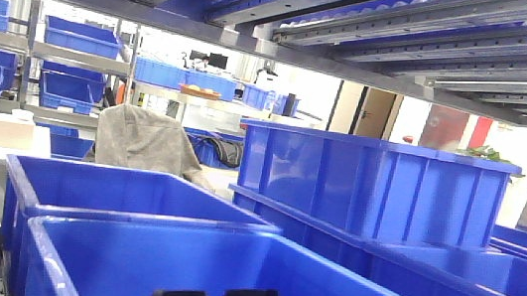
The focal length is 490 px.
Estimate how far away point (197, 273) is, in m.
0.613
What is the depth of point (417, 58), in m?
0.910
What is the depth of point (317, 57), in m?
1.069
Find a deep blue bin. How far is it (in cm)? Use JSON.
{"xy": [389, 193], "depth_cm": 74.5}
